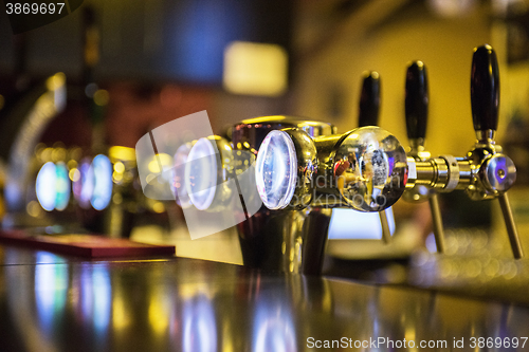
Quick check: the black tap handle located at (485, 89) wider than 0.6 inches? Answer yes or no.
Yes
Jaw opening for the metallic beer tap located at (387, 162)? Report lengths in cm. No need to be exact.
8 centimeters
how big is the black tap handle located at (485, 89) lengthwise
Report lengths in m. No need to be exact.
0.10 meters
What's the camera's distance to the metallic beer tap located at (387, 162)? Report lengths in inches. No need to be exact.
33 inches
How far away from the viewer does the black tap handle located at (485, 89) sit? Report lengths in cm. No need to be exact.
100 centimeters
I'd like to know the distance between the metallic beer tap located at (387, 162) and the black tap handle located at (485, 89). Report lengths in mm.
240 millimeters
